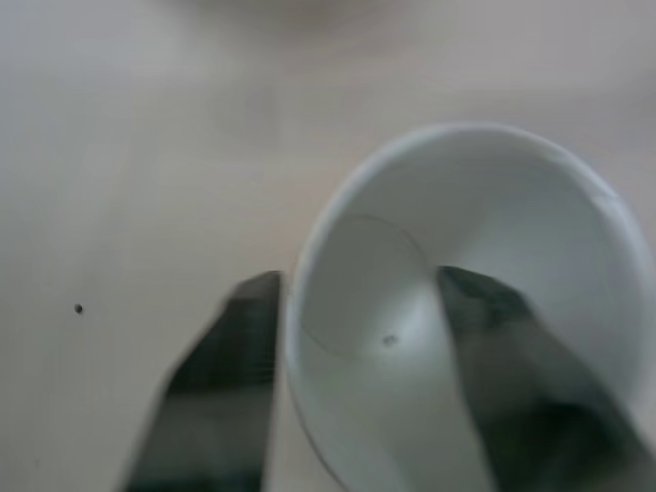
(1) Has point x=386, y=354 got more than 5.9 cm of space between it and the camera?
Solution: yes
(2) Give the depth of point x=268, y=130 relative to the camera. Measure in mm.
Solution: 156
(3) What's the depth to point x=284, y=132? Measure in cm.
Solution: 15.7
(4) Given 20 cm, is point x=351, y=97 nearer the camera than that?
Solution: yes
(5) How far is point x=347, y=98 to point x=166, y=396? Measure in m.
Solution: 0.132
